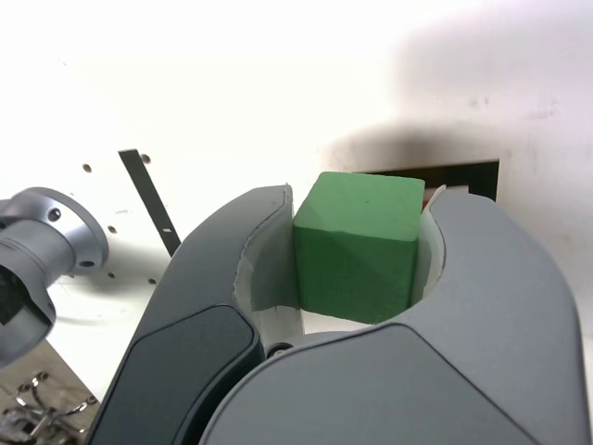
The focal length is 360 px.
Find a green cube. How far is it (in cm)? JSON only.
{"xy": [357, 222], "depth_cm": 11.3}
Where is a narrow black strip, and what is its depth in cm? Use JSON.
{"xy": [131, 157], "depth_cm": 30.2}
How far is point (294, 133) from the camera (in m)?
0.258
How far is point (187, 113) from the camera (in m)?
0.268
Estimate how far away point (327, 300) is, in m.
0.125
